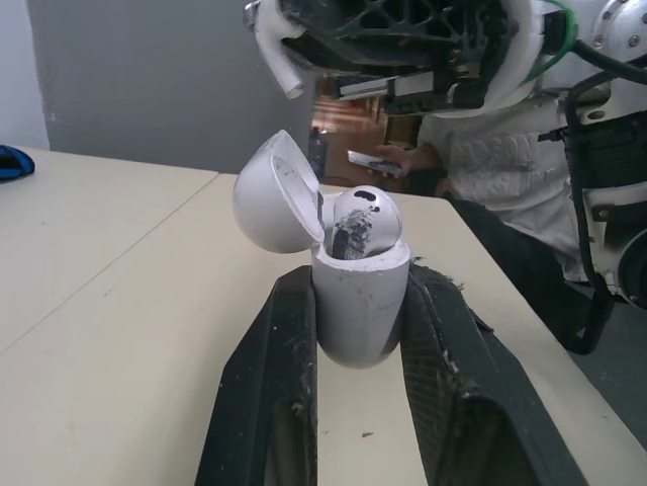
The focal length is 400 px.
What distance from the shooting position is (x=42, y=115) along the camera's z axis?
2.542 feet

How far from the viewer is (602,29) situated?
0.678 ft

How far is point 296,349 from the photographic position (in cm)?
6.5

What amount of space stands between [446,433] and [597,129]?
0.775 ft

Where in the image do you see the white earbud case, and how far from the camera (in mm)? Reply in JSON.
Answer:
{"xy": [356, 315], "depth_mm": 78}

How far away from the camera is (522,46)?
140 millimetres

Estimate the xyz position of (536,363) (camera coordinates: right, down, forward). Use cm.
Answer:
(17.0, 9.8, 31.5)

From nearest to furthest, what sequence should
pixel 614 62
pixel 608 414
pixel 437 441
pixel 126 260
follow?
1. pixel 437 441
2. pixel 614 62
3. pixel 608 414
4. pixel 126 260

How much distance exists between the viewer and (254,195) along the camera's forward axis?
77mm

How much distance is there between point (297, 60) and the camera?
117mm

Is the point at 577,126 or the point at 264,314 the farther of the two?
the point at 577,126

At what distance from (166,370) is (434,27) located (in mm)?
250

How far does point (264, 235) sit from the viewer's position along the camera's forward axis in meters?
0.08

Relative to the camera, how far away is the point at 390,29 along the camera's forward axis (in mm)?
109

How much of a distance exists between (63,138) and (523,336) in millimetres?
869

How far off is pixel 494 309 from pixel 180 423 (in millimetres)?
303

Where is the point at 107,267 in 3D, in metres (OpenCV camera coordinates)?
(-0.201, 0.026, 0.375)

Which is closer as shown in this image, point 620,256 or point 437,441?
point 437,441
